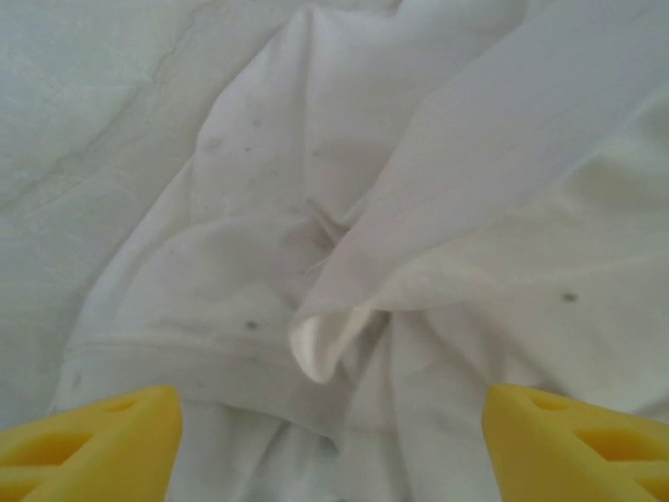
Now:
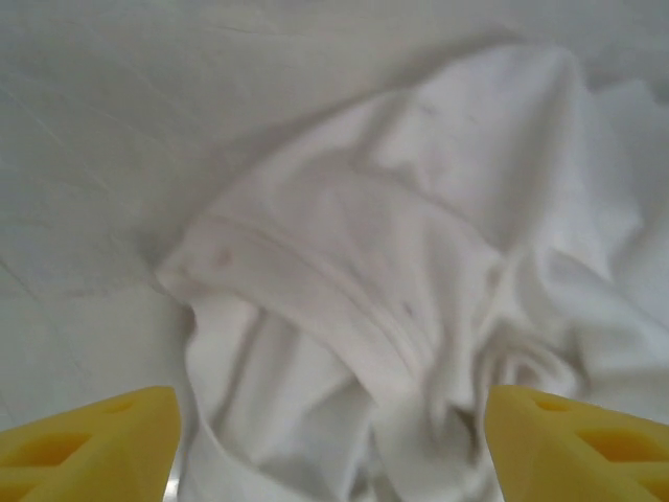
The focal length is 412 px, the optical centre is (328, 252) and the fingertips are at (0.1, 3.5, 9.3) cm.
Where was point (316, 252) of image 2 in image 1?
[141, 330]
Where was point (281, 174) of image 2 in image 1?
[108, 282]
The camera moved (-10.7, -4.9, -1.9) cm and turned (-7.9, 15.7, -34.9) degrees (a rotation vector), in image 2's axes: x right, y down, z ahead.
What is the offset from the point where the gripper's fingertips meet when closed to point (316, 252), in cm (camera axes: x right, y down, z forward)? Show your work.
Same point in image 1: (141, 330)
Lens distortion: small
With the camera's turn undone = (141, 330) rotated by (7.9, -15.7, 34.9) degrees = (-9, 103)
Shift in x = -9 - 316 = -325 px
Pixels from centre = -9 - 328 = -337 px
Depth = (focal length × move right - pixels from centre × move ahead) / shift = (412 × (-10.7) - (-337) × (-1.9)) / (-325) = (-4408.4 - 640.3) / (-325) = -5048.7 / (-325) = 15.5 cm
Right of the camera = (x - centre x) × depth / focal length = (316 - 328) × 15.5 / 412 = -0.5 cm
Down from the camera = (y - centre y) × depth / focal length = (252 - 252) × 15.5 / 412 = 0.0 cm
From the fingertips = (right, down, depth) - fingertips = (-0.5, 0.0, 15.5) - (0.1, 3.5, 9.3) = (-0.6, -3.5, 6.2) cm
Between the fingers? no
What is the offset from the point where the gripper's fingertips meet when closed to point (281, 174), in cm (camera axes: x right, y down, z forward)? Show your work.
Same point in image 1: (108, 282)
Lens distortion: small
With the camera's turn undone = (108, 282) rotated by (7.9, -15.7, 34.9) degrees = (-19, 26)
Shift in x = -19 - 281 = -300 px
Pixels from centre = -19 - 328 = -347 px
Depth = (focal length × move right - pixels from centre × move ahead) / shift = (412 × (-10.7) - (-347) × (-1.9)) / (-300) = (-4408.4 - 659.3) / (-300) = -5067.7 / (-300) = 16.9 cm
Right of the camera = (x - centre x) × depth / focal length = (281 - 328) × 16.9 / 412 = -1.9 cm
Down from the camera = (y - centre y) × depth / focal length = (174 - 252) × 16.9 / 412 = -3.2 cm
From the fingertips = (right, down, depth) - fingertips = (-1.9, -3.2, 16.9) - (0.1, 3.5, 9.3) = (-2.0, -6.7, 7.6) cm
Between the fingers? no
